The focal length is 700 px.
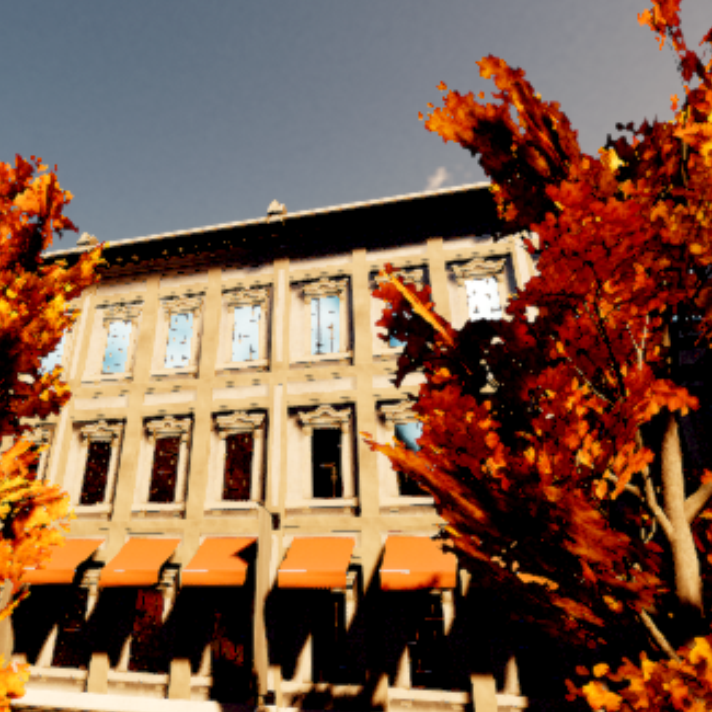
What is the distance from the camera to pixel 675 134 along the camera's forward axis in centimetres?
652

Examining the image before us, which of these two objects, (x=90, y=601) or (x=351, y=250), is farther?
(x=351, y=250)

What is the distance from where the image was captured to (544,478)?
5462 millimetres

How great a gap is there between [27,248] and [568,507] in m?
8.33

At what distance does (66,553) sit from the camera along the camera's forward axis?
43.6 ft

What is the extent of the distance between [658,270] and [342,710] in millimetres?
8766

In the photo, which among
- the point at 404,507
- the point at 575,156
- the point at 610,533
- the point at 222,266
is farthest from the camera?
the point at 222,266

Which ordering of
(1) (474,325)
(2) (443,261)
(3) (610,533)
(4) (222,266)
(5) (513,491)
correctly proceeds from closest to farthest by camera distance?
(3) (610,533) → (5) (513,491) → (1) (474,325) → (2) (443,261) → (4) (222,266)

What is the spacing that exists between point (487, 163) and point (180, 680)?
389 inches

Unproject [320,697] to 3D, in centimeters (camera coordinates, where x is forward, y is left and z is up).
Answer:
(1215, 69, -552)

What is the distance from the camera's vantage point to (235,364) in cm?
1506

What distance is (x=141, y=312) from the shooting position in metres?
16.2

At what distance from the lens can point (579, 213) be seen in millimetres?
5661

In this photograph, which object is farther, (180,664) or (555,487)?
(180,664)

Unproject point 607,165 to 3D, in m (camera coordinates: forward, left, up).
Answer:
(9.53, -3.12, 2.48)

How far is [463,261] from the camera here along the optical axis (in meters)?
15.3

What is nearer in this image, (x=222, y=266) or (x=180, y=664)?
(x=180, y=664)

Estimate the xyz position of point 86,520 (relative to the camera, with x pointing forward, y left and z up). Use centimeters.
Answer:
(1414, 561, -340)

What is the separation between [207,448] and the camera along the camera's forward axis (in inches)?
560

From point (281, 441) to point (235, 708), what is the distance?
4604 millimetres

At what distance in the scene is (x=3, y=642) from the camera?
12.6 meters

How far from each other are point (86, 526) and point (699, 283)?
38.5 ft

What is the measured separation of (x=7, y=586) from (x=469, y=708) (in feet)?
27.3
